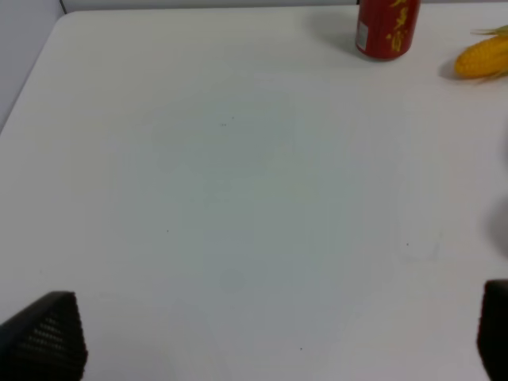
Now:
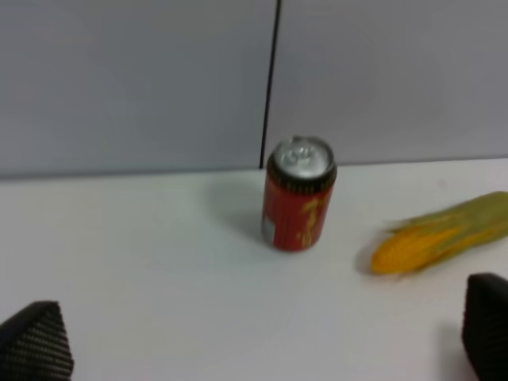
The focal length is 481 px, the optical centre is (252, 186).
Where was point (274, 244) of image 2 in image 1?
[367, 53]
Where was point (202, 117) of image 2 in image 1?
out of view
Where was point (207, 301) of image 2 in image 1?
[309, 85]
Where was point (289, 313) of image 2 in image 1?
[378, 93]
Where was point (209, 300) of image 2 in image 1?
[311, 85]
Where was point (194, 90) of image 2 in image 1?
out of view
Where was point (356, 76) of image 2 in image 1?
out of view
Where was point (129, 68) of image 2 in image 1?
out of view
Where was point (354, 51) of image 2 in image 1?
out of view
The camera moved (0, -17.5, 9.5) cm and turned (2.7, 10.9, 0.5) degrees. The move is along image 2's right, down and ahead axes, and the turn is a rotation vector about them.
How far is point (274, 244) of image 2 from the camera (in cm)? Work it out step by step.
Same point in image 1: (367, 53)
Lens distortion: small
Corrected for the turn = (367, 53) rotated by (-2.7, -10.9, -0.5) degrees = (272, 80)
Shift in y = 80 − 244 = -164 px
Pixels from centre = 80 − 186 = -106 px
Depth = (focal length × move down − pixels from centre × move ahead) / shift = (481 × (-17.5) − (-106) × 9.5) / (-164) = (-8417.5 − (-1007)) / (-164) = -7410.5 / (-164) = 45.2 cm
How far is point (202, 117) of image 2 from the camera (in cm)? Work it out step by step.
Same point in image 1: out of view, so can't triangulate
Depth by eye ≈ 48.9 cm
